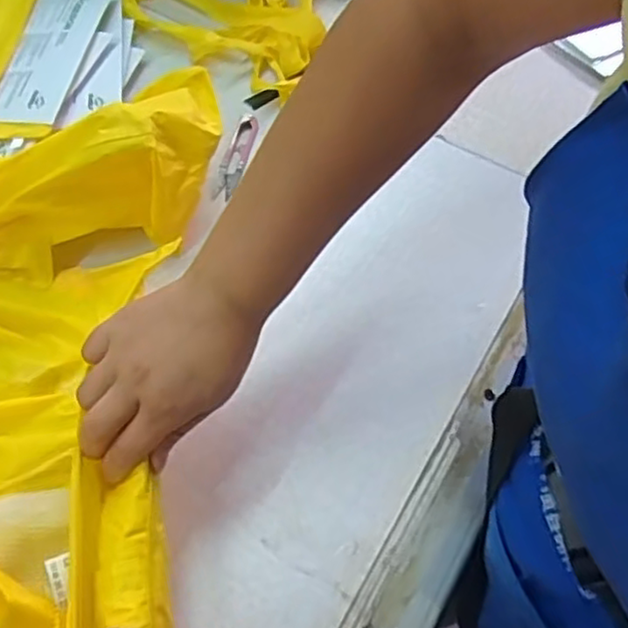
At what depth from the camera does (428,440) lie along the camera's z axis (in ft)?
1.717

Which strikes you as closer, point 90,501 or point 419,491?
point 90,501

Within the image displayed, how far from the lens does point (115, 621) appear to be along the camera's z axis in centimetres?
38.6

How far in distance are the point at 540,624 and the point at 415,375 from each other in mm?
185

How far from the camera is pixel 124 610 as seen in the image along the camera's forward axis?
388 millimetres

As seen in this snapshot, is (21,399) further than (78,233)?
No

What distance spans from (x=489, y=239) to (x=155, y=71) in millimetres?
389

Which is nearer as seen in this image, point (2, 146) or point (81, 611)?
point (81, 611)

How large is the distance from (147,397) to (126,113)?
24.0cm

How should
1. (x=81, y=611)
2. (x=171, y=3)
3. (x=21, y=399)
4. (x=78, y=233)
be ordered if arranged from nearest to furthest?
(x=81, y=611)
(x=21, y=399)
(x=78, y=233)
(x=171, y=3)

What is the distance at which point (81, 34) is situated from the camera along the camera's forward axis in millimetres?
674

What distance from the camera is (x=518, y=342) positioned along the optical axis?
0.562 metres

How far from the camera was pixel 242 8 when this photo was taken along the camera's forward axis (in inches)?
29.68

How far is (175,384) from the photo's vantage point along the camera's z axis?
1.319 ft

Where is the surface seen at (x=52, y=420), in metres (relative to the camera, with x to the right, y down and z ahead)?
(-0.183, 0.073, 0.474)

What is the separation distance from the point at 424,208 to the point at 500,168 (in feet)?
0.355

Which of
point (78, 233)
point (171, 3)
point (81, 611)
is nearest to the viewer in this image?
point (81, 611)

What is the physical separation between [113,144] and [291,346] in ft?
0.698

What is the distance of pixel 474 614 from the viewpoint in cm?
53.0

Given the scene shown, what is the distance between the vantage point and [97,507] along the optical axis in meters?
0.426

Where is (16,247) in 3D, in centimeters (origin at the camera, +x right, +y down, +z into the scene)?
(-24.2, -5.4, 53.2)

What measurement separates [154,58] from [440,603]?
1.895ft

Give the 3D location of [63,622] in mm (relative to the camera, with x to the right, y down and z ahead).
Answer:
(-143, 171, 398)
